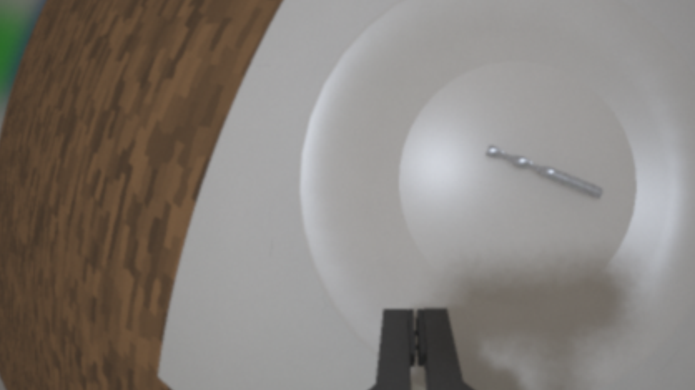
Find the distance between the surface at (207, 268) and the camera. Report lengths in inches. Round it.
approximately 8 inches
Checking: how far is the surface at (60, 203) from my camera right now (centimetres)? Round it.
approximately 161 centimetres
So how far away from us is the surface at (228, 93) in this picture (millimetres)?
approximately 1144 millimetres
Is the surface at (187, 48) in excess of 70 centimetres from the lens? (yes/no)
yes
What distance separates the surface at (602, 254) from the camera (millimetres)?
approximately 132 millimetres
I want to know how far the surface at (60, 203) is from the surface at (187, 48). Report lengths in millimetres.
approximately 1297 millimetres
